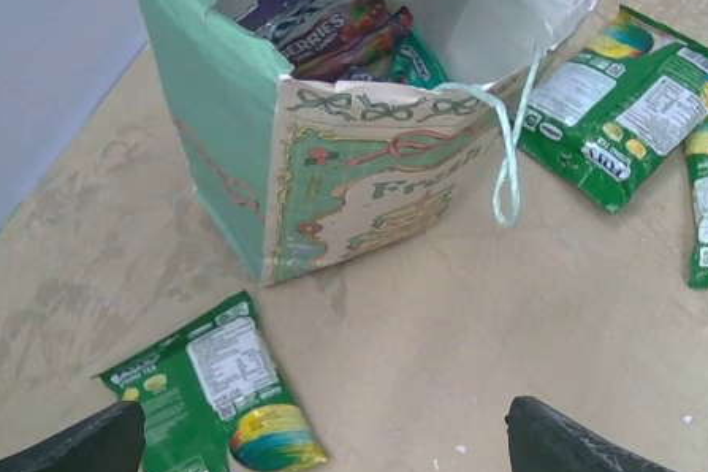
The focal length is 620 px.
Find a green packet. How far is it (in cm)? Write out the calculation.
Position in the image: (629, 97)
Edges: (554, 172), (688, 38)
Size in pixels = √((688 − 554)² + (172 − 38)²) = 190 px
True size ≈ 16.3 cm
Depth = focal length × true size ÷ size in pixels = 620 × 16.3 ÷ 190 = 53.2 cm
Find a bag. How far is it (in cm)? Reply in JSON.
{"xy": [315, 173], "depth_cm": 35.9}
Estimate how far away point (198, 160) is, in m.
0.442
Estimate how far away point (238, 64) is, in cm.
30.9
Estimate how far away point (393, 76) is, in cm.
49.7
